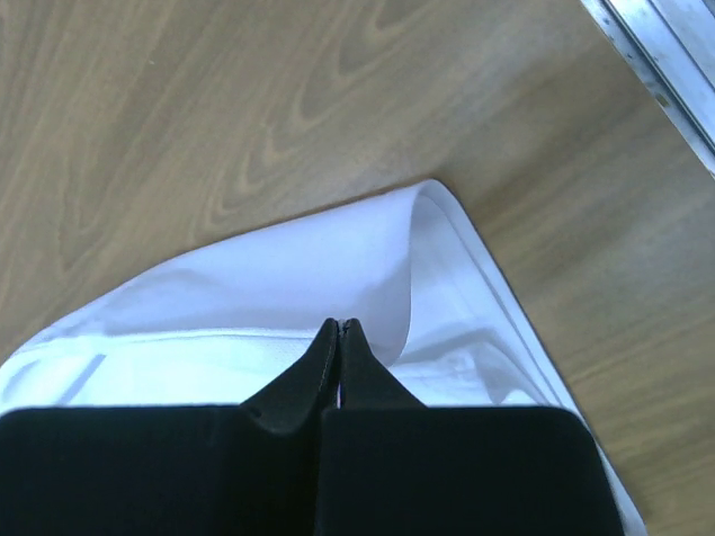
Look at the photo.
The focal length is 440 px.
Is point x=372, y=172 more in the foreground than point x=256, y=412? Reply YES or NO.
NO.
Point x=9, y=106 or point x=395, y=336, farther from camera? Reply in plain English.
Looks like point x=9, y=106.
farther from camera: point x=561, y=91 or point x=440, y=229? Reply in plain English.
Point x=440, y=229, it's more distant.
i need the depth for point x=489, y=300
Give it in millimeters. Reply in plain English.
About 197 millimeters.
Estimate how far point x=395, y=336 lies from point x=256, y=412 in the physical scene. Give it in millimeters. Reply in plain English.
It comes to 127 millimeters.
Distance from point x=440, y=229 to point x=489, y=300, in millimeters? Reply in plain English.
It's about 39 millimeters.
